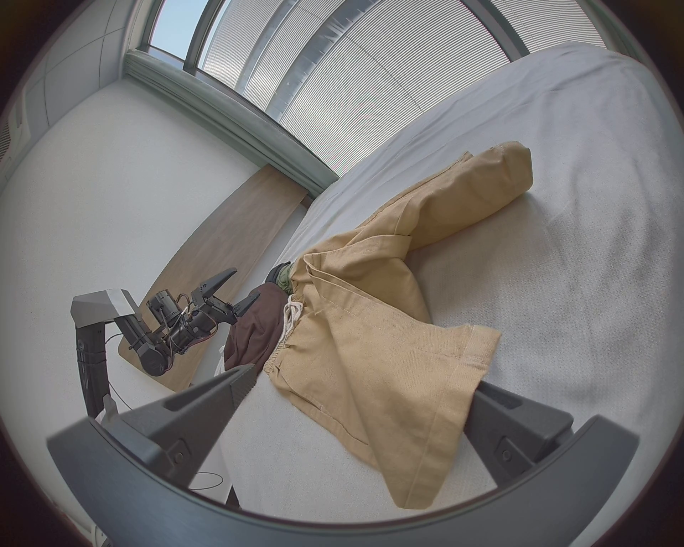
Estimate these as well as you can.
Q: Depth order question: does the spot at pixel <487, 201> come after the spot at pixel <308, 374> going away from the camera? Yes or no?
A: No
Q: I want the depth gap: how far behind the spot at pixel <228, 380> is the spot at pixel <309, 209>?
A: 46.6 inches
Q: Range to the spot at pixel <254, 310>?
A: 20.1 inches
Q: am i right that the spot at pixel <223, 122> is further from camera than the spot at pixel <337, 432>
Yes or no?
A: Yes
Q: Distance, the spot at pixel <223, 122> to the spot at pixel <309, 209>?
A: 36.0 inches
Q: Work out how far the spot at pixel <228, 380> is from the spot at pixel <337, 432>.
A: 5.9 inches
